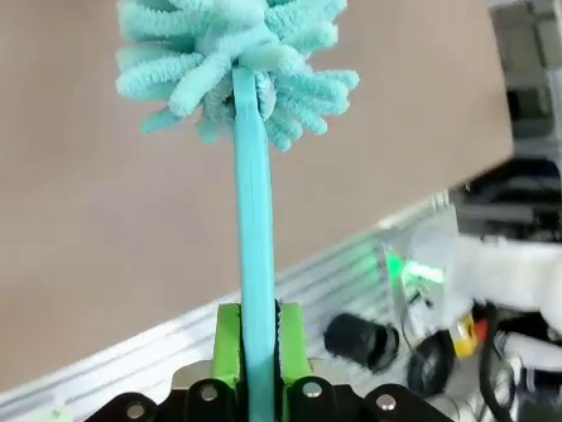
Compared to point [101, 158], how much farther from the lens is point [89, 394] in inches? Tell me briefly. It's 5.3 inches farther away.
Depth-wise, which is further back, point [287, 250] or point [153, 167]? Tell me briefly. point [287, 250]
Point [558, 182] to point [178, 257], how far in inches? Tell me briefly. Roughly 84.9 inches in a straight line.
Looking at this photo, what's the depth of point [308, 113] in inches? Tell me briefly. It's about 5.9 inches away.
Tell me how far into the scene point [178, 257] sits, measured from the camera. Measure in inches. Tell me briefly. Its depth is about 17.4 inches.
